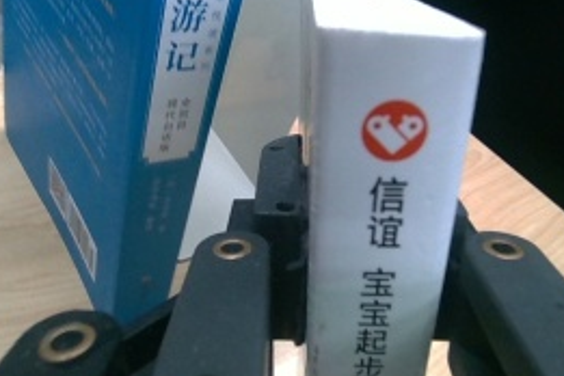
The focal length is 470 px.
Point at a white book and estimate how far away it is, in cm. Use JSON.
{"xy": [392, 52], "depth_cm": 5.8}
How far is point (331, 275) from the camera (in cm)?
7.1
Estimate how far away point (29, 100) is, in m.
0.248
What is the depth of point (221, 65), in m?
0.151
